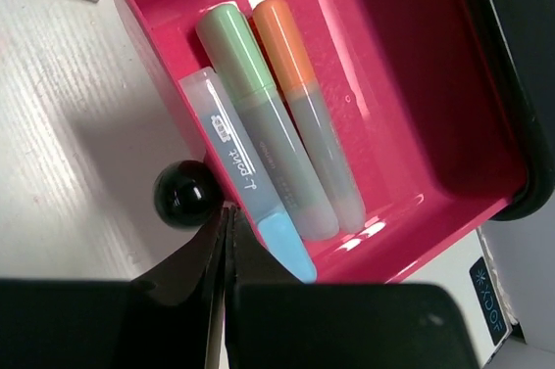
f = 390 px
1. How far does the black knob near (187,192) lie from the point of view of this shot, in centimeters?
15.5
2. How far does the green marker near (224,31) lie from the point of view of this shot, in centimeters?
16.4
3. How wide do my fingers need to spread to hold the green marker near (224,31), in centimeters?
2.0
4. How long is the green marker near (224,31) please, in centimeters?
11.7
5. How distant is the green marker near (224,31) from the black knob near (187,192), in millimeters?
70
